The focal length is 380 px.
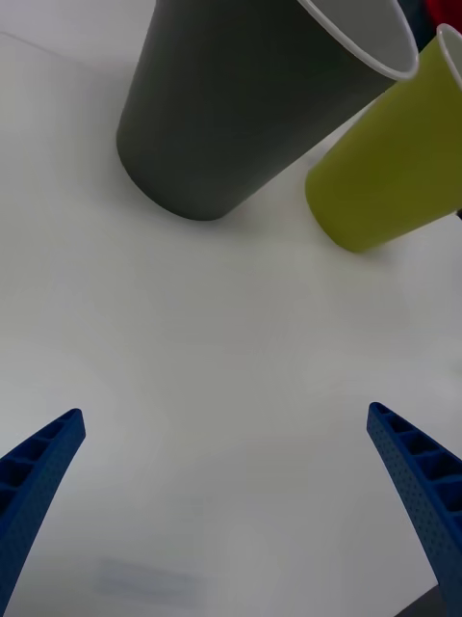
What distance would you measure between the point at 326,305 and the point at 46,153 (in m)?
0.36

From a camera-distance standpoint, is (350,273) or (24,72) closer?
(24,72)

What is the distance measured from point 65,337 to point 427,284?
0.63m

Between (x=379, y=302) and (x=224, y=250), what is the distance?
27.9 centimetres

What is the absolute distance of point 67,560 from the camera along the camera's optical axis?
247 millimetres

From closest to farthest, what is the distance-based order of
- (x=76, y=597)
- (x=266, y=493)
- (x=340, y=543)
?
(x=76, y=597), (x=266, y=493), (x=340, y=543)

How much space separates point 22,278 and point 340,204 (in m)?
0.40

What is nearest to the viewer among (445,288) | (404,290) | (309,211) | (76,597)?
(76,597)

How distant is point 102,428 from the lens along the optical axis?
0.29 meters

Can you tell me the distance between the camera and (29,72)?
14.35 inches

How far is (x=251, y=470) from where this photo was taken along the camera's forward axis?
347 millimetres

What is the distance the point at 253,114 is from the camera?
0.28 meters

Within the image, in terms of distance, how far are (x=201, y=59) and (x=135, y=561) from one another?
1.182 ft

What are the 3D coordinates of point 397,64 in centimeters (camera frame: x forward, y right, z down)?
(31.5, 14.1, -20.7)

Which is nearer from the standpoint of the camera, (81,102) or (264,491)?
(264,491)

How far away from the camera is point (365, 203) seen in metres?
0.49

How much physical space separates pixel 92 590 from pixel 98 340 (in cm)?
17.3

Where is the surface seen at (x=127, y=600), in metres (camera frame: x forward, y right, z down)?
(0.258, -0.070, 0.198)

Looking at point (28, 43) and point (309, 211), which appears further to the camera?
point (309, 211)

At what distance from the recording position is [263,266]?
0.46 meters

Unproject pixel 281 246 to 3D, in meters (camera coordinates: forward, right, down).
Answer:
(0.489, 0.067, -0.083)

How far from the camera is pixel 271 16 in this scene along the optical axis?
0.732ft

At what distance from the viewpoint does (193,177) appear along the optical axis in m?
0.35
